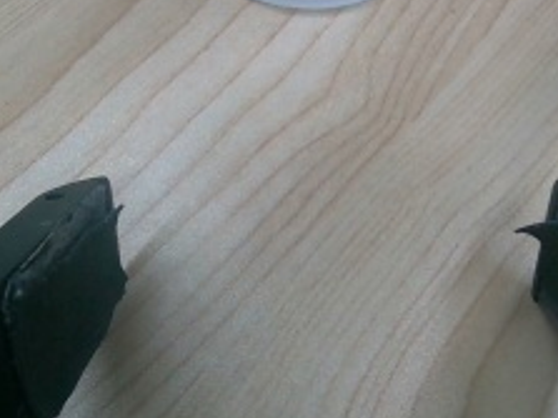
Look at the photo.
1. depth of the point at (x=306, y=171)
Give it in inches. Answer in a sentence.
The distance from the camera to the point at (x=306, y=171) is 4.4 in.
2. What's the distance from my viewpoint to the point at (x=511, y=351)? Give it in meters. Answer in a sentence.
The camera is separated from the point at (x=511, y=351) by 0.096 m.
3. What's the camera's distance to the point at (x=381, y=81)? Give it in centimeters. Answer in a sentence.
Seen from the camera, the point at (x=381, y=81) lies at a depth of 12.2 cm.
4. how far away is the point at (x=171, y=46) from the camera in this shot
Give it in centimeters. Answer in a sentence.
Looking through the camera, the point at (x=171, y=46) is about 12.7 cm away.
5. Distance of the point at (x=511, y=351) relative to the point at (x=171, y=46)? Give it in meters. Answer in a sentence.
The 3D distance between the point at (x=171, y=46) and the point at (x=511, y=351) comes to 0.097 m.
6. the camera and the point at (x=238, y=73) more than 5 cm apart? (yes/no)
Yes
